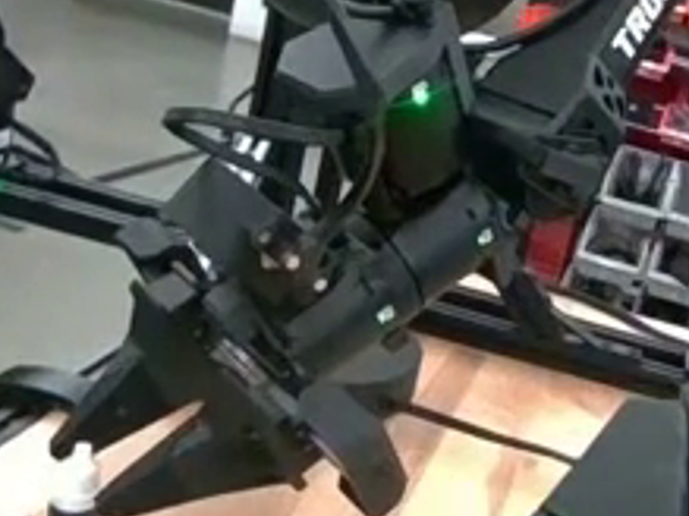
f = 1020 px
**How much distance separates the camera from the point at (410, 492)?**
roughly 535 mm

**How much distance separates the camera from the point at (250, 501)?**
roughly 505 mm

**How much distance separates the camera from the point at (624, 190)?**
roughly 2243 mm

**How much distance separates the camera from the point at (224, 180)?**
roughly 412 mm

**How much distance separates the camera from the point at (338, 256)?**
roughly 424 mm

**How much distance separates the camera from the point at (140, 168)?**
roughly 3270 mm

